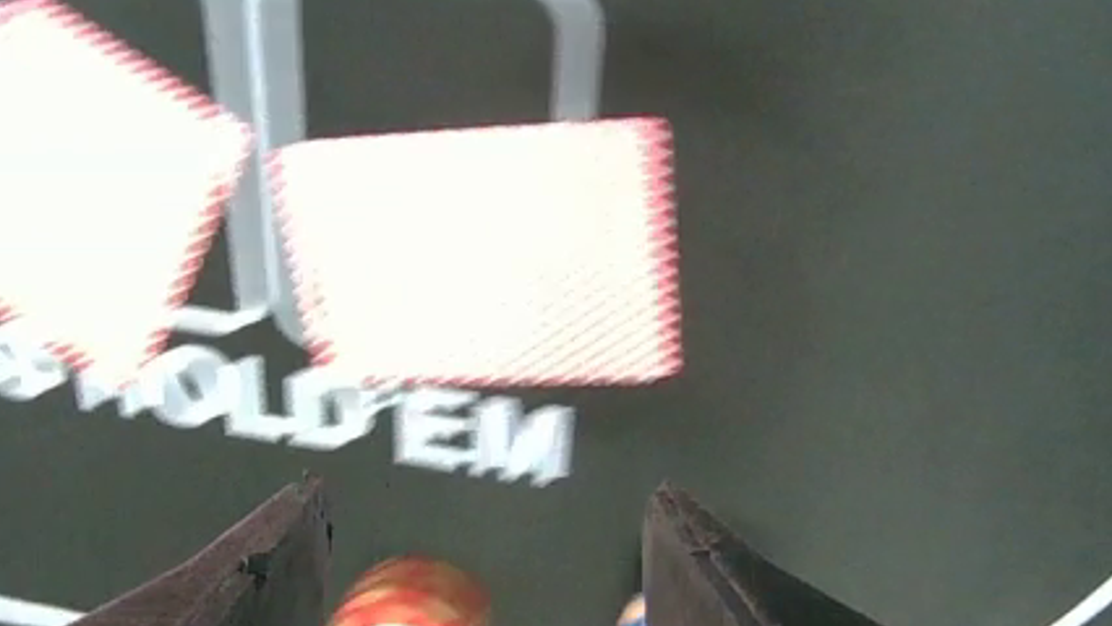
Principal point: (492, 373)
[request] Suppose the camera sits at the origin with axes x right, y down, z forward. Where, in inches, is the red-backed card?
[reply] (-0.1, -1.1, 9.5)
